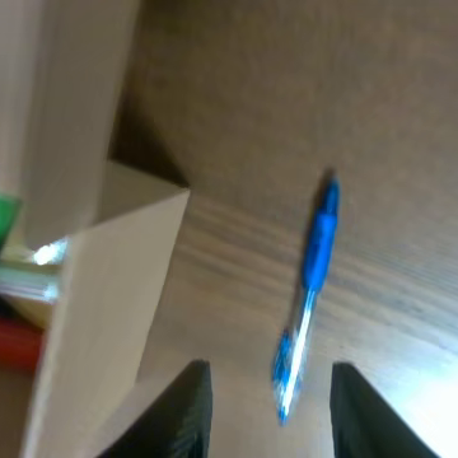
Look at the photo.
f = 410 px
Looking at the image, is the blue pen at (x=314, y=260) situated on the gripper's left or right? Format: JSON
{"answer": "right"}
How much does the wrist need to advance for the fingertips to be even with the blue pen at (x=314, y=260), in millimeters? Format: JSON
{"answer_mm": 116}
